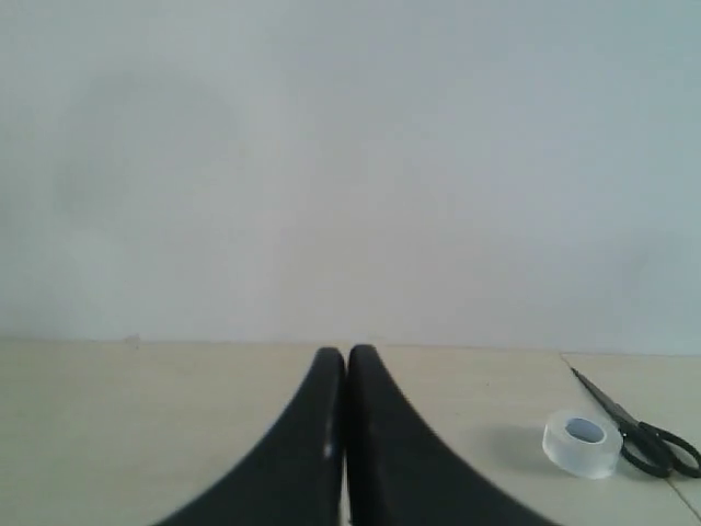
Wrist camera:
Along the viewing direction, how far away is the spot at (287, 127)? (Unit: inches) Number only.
25.0
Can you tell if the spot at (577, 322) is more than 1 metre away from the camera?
No.
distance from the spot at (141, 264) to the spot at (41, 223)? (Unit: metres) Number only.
0.127
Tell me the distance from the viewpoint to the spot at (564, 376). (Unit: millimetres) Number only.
698
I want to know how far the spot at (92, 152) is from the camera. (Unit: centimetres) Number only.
63.8
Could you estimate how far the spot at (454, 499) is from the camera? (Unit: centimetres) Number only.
6.4
